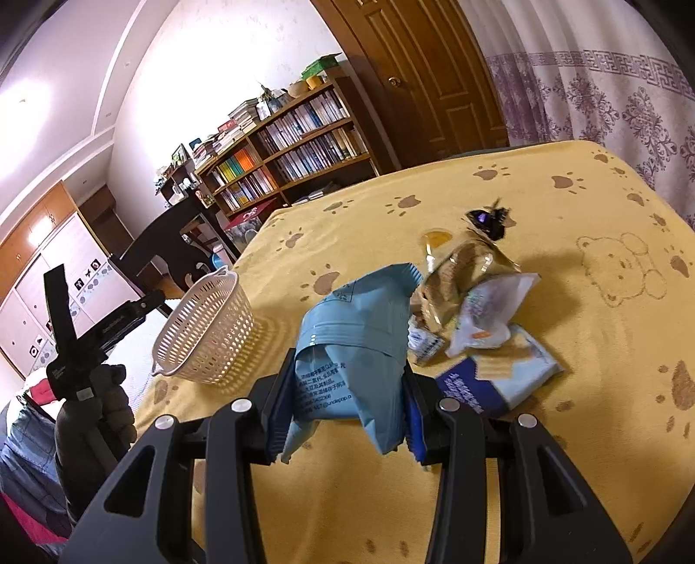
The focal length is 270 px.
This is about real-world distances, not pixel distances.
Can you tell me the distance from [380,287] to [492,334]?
10.4 centimetres

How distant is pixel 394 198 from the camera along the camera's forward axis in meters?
0.45

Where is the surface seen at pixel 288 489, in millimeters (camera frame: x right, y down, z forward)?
(-48, 174, 176)

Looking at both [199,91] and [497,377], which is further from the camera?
[199,91]

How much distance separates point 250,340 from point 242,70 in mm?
2157

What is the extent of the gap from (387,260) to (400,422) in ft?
0.89

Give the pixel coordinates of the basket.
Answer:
[203, 329]

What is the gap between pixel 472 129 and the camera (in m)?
1.31

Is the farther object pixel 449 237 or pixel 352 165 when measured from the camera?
pixel 352 165

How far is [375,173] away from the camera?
63.23 inches

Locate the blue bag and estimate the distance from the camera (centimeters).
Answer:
[352, 347], 9.1 centimeters

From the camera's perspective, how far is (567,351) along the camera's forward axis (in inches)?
5.92

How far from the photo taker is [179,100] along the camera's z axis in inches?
69.99

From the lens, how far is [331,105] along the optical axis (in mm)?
1375

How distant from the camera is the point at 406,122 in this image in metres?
1.45

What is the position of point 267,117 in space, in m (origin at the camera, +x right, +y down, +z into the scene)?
(-0.541, -1.170, 1.528)

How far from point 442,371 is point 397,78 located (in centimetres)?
171.3

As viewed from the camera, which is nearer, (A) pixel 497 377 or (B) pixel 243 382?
(A) pixel 497 377

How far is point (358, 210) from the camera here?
1.569 ft
